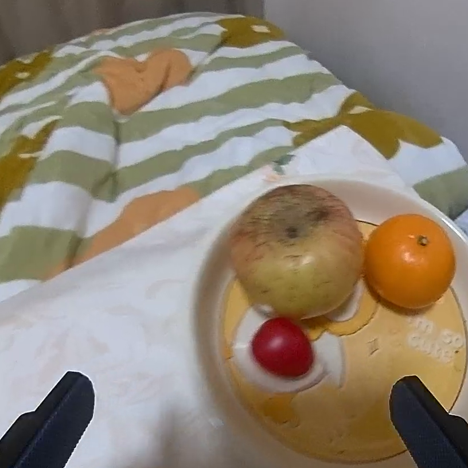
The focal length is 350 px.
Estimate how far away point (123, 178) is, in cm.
52.6
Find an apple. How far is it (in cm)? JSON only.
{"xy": [296, 249], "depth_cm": 16.1}
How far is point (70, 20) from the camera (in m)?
0.839
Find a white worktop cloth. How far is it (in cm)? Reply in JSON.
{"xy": [74, 326], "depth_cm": 20.6}
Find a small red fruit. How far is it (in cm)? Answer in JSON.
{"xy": [282, 347], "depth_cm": 17.3}
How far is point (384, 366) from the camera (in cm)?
19.3
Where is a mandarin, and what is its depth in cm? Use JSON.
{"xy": [410, 260], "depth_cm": 17.9}
